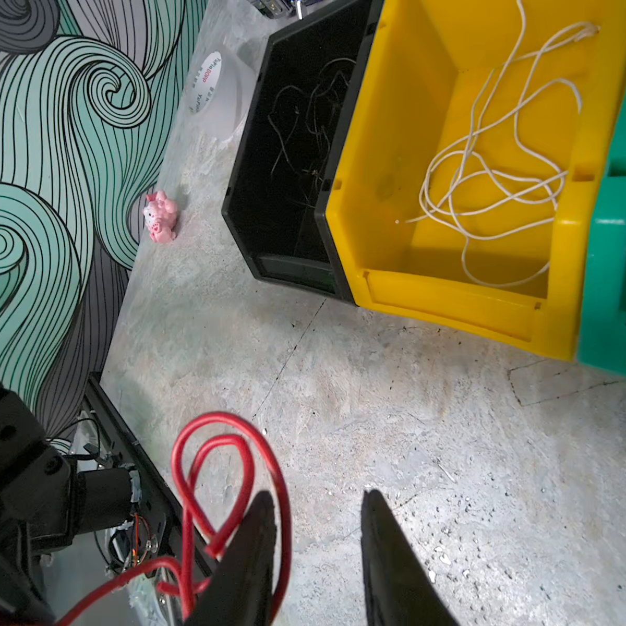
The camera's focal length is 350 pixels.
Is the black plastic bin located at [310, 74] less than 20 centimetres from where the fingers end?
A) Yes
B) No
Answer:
B
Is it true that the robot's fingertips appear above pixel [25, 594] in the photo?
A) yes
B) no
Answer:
A
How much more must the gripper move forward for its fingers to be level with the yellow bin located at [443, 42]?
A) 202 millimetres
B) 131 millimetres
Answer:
A
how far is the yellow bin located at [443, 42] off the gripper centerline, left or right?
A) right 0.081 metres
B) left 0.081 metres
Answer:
A
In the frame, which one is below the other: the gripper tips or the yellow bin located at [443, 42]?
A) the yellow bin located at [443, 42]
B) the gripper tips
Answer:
B
